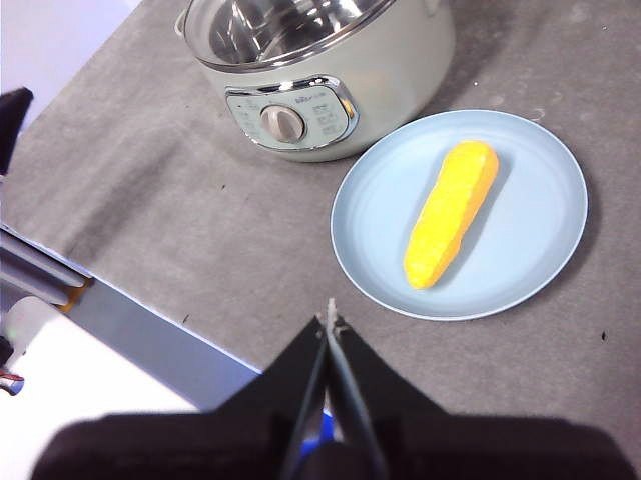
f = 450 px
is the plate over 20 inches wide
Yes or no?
no
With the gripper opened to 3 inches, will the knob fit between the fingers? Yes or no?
yes
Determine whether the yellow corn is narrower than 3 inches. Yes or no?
yes
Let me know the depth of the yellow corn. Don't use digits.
fourteen inches
